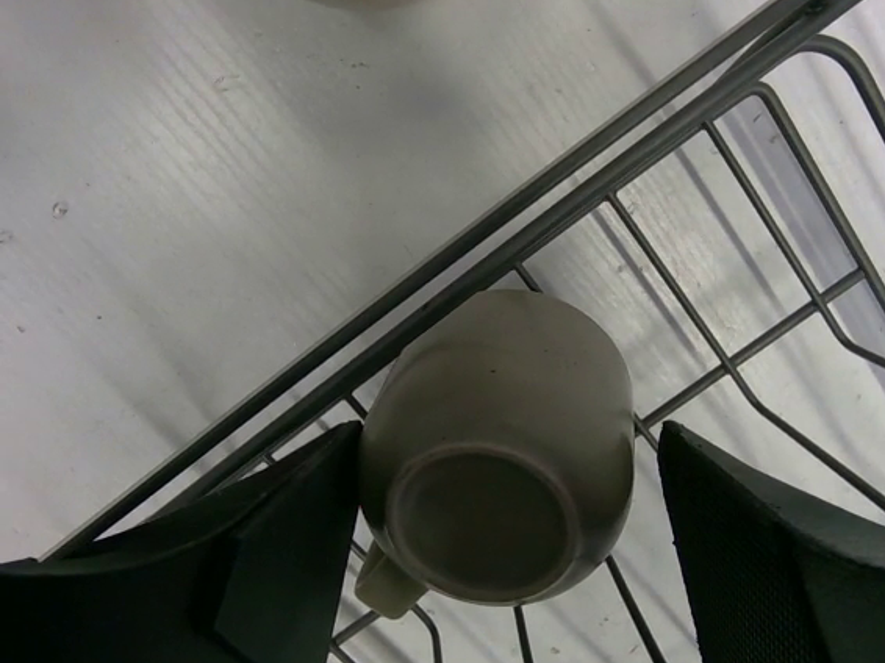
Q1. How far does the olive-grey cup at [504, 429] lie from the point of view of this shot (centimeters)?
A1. 10.7 cm

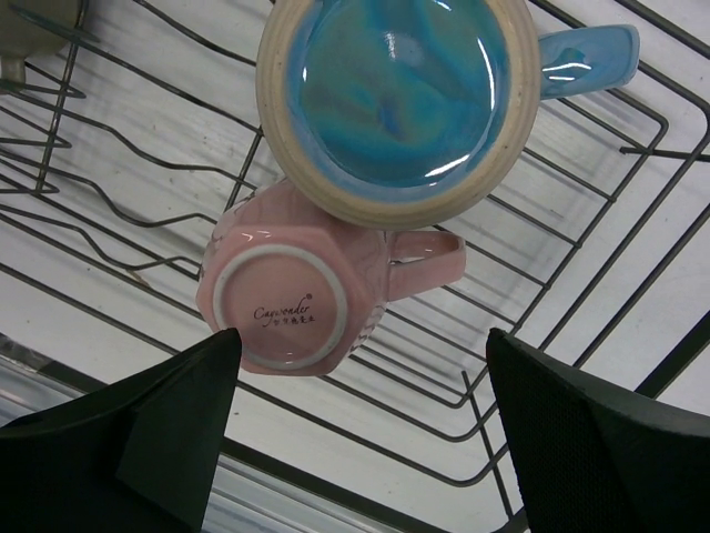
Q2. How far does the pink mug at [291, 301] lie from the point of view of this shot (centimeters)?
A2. 15.0 cm

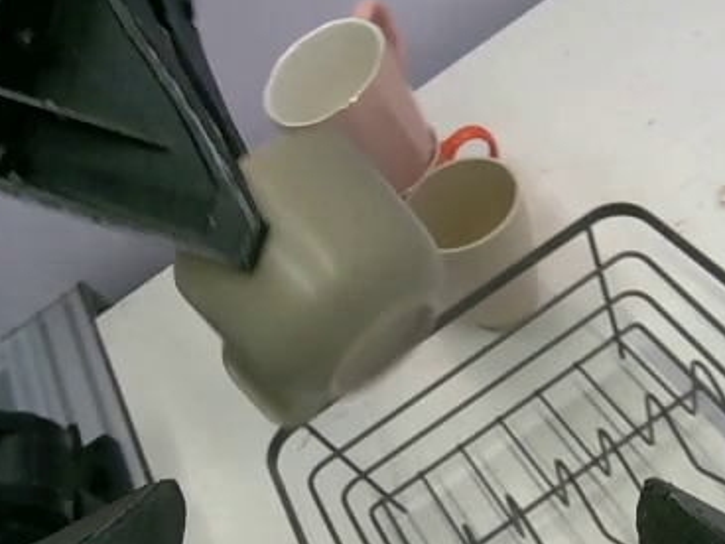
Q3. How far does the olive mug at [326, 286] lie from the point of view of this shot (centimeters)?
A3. 19.4 cm

